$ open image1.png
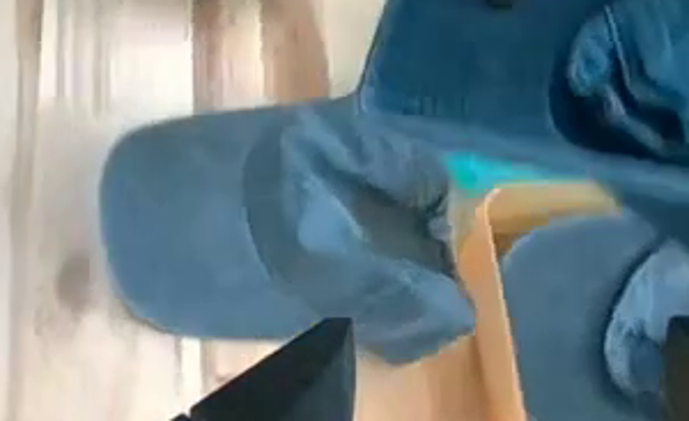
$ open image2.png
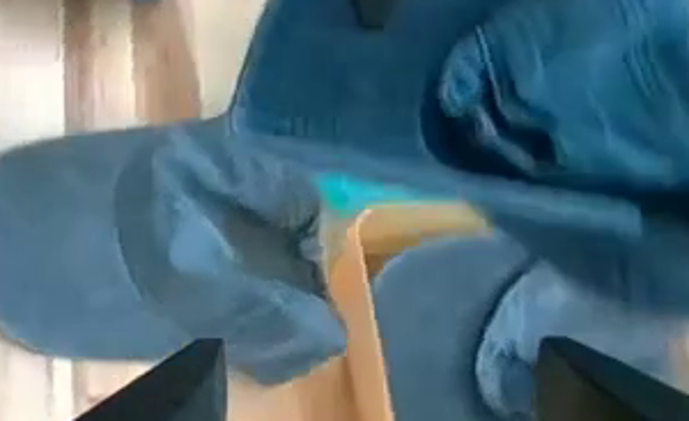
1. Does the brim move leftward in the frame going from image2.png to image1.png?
no
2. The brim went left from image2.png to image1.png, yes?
no
